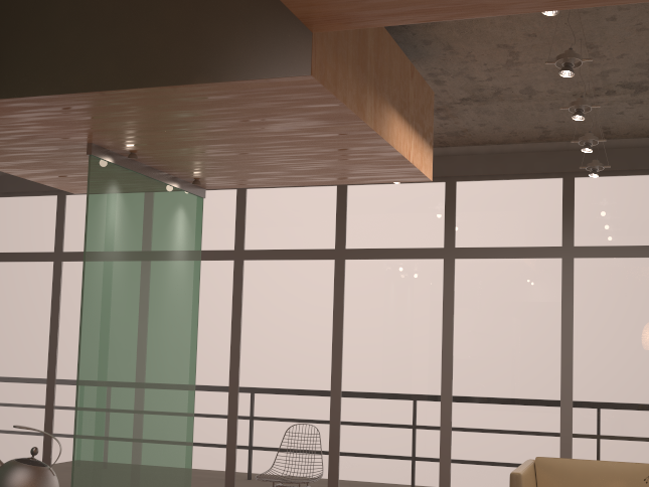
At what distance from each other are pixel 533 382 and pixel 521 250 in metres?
1.14

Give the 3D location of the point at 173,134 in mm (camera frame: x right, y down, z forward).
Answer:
(-779, -562, 4652)

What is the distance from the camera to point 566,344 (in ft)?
24.1

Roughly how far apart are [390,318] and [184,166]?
309 centimetres

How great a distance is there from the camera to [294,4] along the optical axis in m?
3.35

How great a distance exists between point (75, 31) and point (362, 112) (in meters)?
1.34

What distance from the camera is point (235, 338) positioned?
27.6 feet

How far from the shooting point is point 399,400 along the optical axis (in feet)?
25.6

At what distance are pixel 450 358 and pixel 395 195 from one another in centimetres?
155

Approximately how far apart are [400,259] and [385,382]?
1115mm

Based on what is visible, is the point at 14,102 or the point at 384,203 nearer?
the point at 14,102

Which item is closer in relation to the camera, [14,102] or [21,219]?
[14,102]

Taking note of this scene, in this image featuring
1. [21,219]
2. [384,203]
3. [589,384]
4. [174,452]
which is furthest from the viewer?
[21,219]

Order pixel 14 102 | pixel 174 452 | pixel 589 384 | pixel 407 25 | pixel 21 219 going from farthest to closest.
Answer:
pixel 21 219, pixel 589 384, pixel 174 452, pixel 407 25, pixel 14 102

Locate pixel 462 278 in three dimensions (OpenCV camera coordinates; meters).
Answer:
(1.21, 0.31, 7.74)

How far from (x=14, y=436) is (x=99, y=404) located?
4735 millimetres

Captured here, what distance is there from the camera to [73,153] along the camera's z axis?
5.19m

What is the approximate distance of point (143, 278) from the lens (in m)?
5.39

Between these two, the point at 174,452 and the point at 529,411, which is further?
the point at 529,411

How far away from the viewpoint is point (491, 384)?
753 cm

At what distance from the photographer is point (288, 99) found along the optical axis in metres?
3.95

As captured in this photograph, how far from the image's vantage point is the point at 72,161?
17.7 feet

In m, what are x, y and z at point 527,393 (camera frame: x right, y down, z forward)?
(1.72, 1.27, 7.42)
